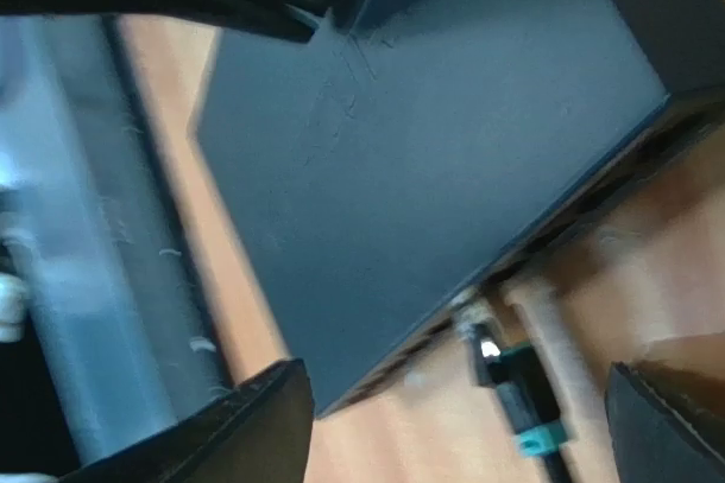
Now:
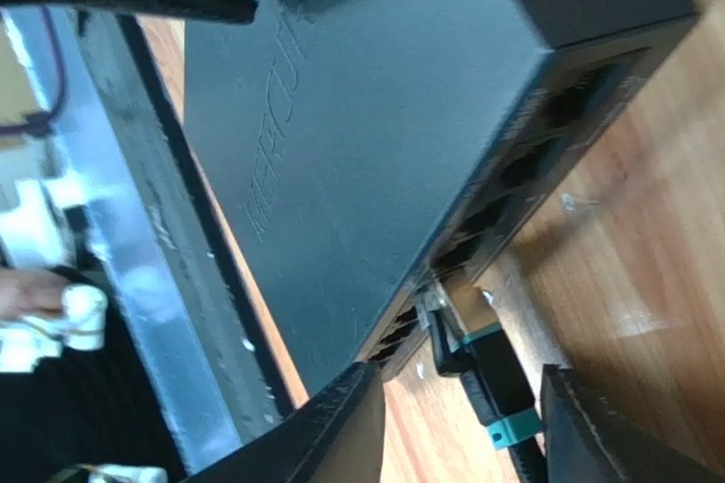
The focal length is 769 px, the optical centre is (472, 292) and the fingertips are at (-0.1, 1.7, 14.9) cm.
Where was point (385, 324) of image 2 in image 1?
[418, 334]
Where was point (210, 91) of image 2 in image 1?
[240, 95]
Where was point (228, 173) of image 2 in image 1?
[247, 177]
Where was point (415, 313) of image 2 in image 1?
[449, 326]
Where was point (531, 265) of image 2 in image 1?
[564, 289]
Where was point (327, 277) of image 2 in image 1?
[358, 285]
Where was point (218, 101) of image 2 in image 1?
[247, 104]
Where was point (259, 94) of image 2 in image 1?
[305, 107]
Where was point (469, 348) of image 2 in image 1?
[508, 360]
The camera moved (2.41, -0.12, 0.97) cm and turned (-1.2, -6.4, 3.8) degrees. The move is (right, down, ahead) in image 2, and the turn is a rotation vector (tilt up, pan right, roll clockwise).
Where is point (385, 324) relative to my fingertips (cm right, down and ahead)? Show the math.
In image 1: (418, 334)
Lens distortion: small
Without the rotation = (418, 334) rotated by (1.2, 6.4, -3.8) degrees = (506, 318)
Parallax in x = 506 - 385 = 121 px
Pixels from centre = 506 - 472 = 34 px
Depth = (focal length * move right - pixels from centre * move ahead) / parallax = (769 * 2.41 - 34 * 0.97) / 121 = (1853.29 - 32.98) / 121 = 1820.31 / 121 = 15.0 cm
Right of the camera = (x - centre x) * depth / focal length = (385 - 472) * 15.0 / 769 = -1.7 cm
Down from the camera = (y - centre y) * depth / focal length = (324 - 292) * 15.0 / 769 = 0.6 cm
Offset = (right, down, depth) - fingertips = (-1.7, 0.6, 15.0) - (-0.1, 1.7, 14.9) = (-1.6, -1.1, 0.1) cm
Between the fingers? maybe
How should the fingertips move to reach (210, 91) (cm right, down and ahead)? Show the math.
In image 1: (240, 95)
Lens distortion: small
Without the rotation = (240, 95) rotated by (1.2, 6.4, -3.8) degrees = (317, 96)
Parallax in x = 317 - 210 = 107 px
Pixels from centre = 317 - 472 = -155 px
Depth = (focal length * move right - pixels from centre * move ahead) / parallax = (769 * 2.41 - (-155) * 0.97) / 107 = (1853.29 - (-150.35)) / 107 = 2003.64 / 107 = 18.7 cm
Right of the camera = (x - centre x) * depth / focal length = (210 - 472) * 18.7 / 769 = -6.4 cm
Down from the camera = (y - centre y) * depth / focal length = (91 - 292) * 18.7 / 769 = -4.9 cm
Offset = (right, down, depth) - fingertips = (-6.4, -4.9, 18.7) - (-0.1, 1.7, 14.9) = (-6.3, -6.6, 3.8) cm
Between the fingers? no
